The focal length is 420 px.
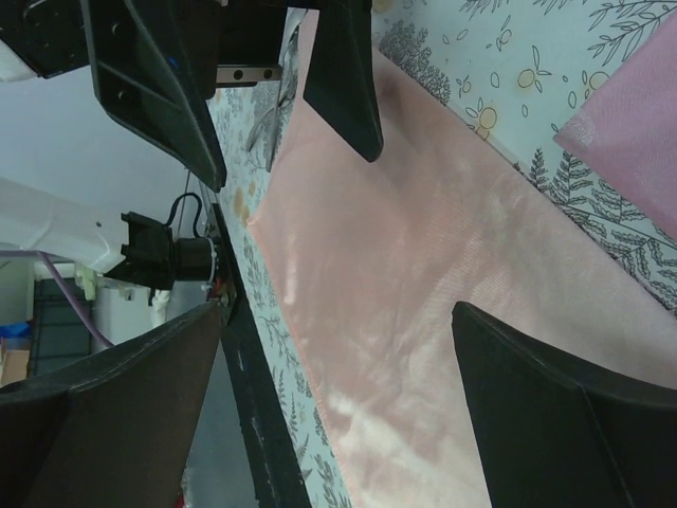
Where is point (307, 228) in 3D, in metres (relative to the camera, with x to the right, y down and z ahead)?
(-0.028, -0.027, 0.366)

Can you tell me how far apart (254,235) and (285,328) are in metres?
0.127

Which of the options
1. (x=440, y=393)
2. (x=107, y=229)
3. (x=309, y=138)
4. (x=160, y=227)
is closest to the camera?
(x=440, y=393)

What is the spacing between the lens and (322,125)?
0.347 m

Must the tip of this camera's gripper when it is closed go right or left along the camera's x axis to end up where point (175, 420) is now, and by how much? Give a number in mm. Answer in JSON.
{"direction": "left", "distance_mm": 42}

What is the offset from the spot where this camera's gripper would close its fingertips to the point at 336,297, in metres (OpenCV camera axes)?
(0.000, 0.011, 0.172)

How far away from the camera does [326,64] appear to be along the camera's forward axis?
9.17 inches

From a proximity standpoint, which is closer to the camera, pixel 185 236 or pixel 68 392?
pixel 68 392

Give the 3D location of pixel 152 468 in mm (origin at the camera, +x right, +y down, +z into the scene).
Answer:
(-43, 49, 96)

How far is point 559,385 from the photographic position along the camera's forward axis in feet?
0.253

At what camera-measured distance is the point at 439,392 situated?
226 mm

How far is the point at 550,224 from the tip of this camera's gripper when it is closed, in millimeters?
99

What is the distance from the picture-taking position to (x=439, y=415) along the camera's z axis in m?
0.225

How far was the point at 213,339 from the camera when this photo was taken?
140 millimetres

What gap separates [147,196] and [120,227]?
0.382 metres

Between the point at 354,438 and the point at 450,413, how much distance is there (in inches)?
3.92

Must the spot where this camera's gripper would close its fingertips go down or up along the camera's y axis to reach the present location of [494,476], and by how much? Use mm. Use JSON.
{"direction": "down", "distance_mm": 38}

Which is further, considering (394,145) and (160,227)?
(160,227)

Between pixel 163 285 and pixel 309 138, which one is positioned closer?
pixel 309 138

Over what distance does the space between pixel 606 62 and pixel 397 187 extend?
12.8 centimetres

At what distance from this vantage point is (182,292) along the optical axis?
876 mm

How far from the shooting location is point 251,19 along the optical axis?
0.229 meters

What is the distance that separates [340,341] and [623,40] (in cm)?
24.1

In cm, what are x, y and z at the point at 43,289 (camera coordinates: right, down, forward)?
(-177.3, 18.5, 247.0)

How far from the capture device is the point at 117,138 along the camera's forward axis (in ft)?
2.427

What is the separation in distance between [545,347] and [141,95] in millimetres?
198

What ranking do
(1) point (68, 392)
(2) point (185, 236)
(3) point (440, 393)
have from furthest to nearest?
1. (2) point (185, 236)
2. (3) point (440, 393)
3. (1) point (68, 392)
